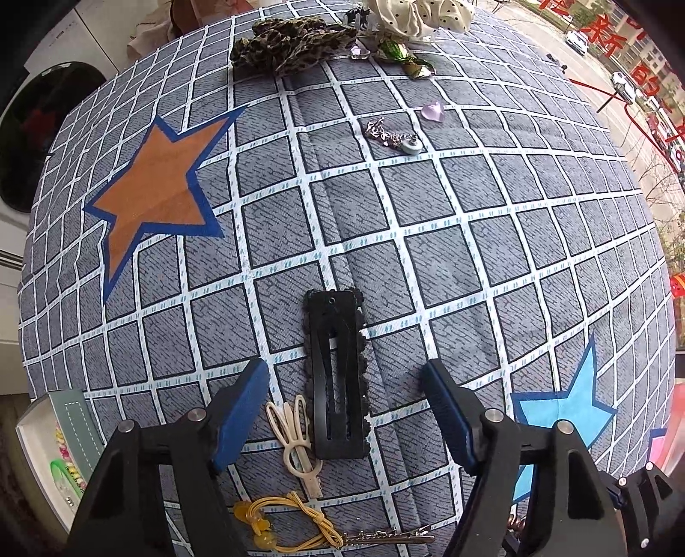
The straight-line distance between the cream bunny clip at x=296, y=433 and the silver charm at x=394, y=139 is 17 cm.
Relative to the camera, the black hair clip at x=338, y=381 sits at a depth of 12 cm.
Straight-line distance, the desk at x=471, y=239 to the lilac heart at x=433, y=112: 10 cm.
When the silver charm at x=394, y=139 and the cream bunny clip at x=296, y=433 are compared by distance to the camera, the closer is the cream bunny clip.
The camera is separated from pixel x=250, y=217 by 13 cm.
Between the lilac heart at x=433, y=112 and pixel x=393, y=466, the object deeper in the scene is the lilac heart at x=433, y=112.
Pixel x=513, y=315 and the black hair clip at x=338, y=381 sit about 10 cm from each other.
